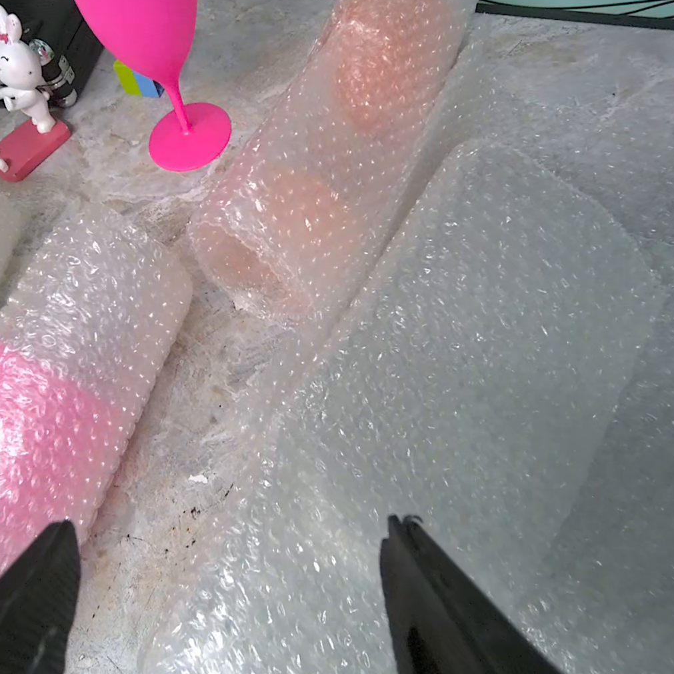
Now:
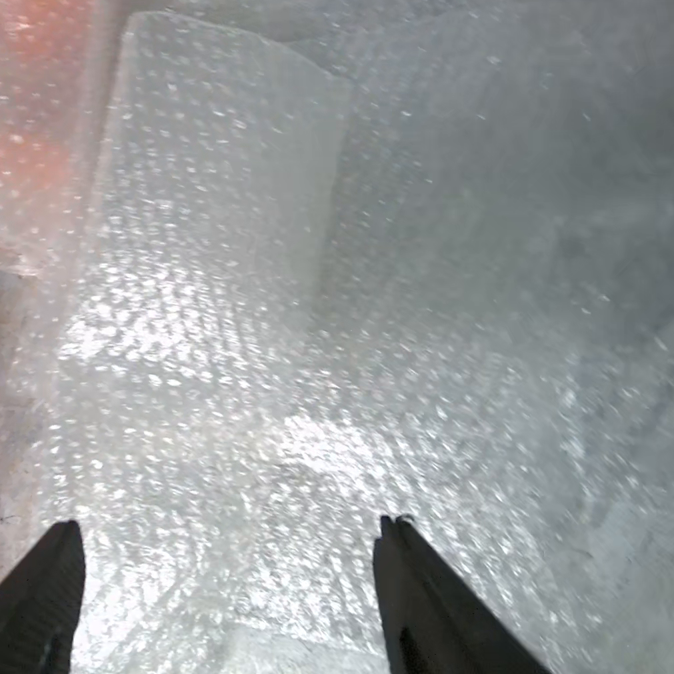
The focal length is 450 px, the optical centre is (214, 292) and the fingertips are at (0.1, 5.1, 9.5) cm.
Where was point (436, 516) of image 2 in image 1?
out of view
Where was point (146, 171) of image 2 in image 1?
[450, 281]
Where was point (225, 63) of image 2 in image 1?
[566, 220]
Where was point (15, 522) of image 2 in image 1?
[141, 547]
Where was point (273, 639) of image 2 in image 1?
out of view
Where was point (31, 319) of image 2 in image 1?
[231, 353]
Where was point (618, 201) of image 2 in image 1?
out of view
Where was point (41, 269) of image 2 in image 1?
[276, 314]
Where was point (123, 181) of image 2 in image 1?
[422, 279]
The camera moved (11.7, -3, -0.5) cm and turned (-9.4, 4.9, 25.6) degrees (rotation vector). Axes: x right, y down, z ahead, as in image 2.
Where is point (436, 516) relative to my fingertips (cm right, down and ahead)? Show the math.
Match in image 1: out of view, so can't triangulate
Depth ≈ 21.0 cm
Right of the camera ≈ 10.4 cm
Down from the camera ≈ 9.8 cm
From the fingertips = (right, down, depth) - fingertips = (10.4, 9.8, 21.0) - (0.1, 5.1, 9.5) = (10.3, 4.7, 11.5) cm
If I closed now, would that point be between the fingertips? no
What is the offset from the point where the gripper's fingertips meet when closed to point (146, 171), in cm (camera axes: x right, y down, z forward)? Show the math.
Match in image 1: (450, 281)
Lens distortion: small
Corrected for the turn = (450, 281) rotated by (9.4, -4.9, -25.6) degrees = (368, 117)
Disparity in x = 368 - 146 = 222 px
Pixels from centre = 368 - 214 = 154 px
Depth = (focal length × move right - pixels from centre × move ahead) / disparity = (450 × 11.7 - 154 × (-0.5)) / 222 = (5265 - (-77)) / 222 = 5342 / 222 = 24.1 cm
Right of the camera ≈ -3.7 cm
Down from the camera ≈ -6.0 cm
From the fingertips = (right, down, depth) - fingertips = (-3.7, -6.0, 24.1) - (0.1, 5.1, 9.5) = (-3.8, -11.1, 14.6) cm
If I closed now, would that point be between the fingertips? no
